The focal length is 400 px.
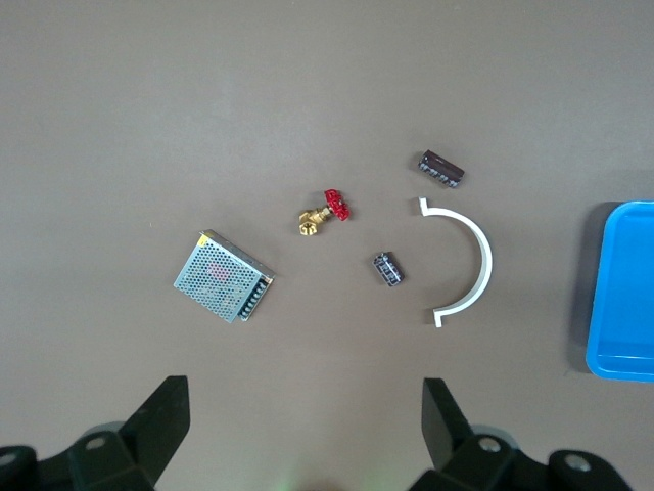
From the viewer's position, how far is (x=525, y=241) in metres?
0.587

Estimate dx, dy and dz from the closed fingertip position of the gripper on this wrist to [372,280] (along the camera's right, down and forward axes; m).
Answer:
(0.076, -0.014, 0.455)

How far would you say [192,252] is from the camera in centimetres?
61.2

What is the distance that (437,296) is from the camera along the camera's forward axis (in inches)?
24.17

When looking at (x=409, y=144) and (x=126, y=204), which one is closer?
(x=409, y=144)

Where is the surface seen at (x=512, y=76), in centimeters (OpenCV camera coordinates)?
(25.5, -24.3, 54.9)

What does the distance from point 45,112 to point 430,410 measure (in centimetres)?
73.7

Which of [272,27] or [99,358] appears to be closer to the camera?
[272,27]

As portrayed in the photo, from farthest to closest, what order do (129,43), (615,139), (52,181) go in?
(52,181)
(129,43)
(615,139)

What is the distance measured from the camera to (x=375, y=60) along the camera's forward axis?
0.563 meters

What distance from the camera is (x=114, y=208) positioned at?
2.093 ft

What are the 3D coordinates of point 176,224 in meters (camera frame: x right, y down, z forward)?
(-0.247, -0.041, 0.633)

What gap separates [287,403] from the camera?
2.200ft

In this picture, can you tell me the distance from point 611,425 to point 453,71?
601mm

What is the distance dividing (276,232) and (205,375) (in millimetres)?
280

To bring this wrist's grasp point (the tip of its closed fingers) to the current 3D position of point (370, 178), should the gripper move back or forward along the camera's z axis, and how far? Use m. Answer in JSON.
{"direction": "forward", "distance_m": 0.428}

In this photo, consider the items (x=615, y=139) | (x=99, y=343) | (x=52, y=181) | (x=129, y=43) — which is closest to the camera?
(x=615, y=139)

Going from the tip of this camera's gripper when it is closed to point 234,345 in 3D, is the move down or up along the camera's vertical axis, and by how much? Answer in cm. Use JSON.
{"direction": "down", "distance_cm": 9.7}

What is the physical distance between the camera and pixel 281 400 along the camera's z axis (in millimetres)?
671

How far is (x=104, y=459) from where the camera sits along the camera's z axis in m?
0.098

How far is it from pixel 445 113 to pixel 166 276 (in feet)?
1.654

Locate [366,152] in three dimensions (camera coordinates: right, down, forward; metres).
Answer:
(0.053, -0.143, 0.586)

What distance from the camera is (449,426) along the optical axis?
0.380ft

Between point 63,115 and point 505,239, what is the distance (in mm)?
710

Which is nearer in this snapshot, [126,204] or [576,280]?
[576,280]

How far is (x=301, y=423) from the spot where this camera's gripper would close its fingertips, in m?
0.563

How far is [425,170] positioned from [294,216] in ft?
0.676
